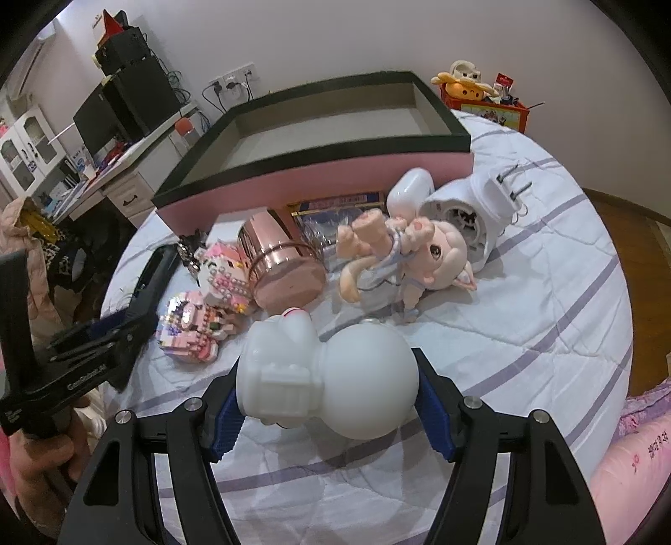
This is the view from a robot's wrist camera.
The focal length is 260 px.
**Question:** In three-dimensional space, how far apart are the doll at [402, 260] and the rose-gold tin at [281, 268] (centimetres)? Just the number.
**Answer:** 6.3

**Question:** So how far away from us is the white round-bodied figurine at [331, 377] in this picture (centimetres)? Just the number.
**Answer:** 8.1

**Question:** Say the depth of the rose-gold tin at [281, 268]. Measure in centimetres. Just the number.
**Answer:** 13.7

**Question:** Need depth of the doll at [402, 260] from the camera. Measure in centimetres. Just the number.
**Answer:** 12.5

